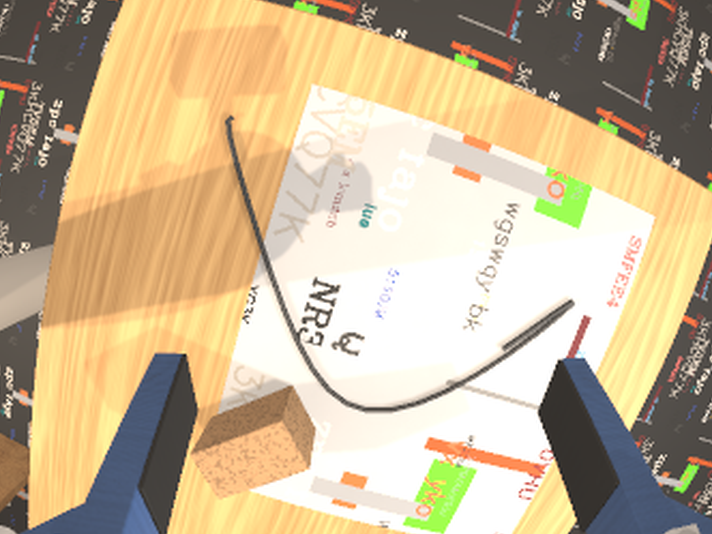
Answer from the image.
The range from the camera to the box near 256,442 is 13 inches.
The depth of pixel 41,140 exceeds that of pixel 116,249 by 26 inches.
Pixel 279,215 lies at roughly 15 inches from the camera.
